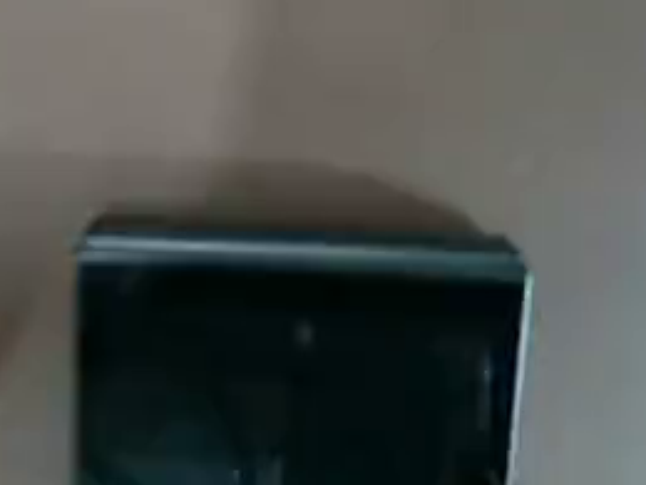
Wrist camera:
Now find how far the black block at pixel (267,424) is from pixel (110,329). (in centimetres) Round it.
approx. 3 cm
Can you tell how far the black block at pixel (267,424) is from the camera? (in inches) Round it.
approx. 6 in
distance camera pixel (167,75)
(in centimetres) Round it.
approx. 16 cm
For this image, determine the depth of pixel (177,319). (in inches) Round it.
approx. 6 in
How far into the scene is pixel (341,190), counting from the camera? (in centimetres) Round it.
approx. 16 cm
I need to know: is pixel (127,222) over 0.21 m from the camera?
no
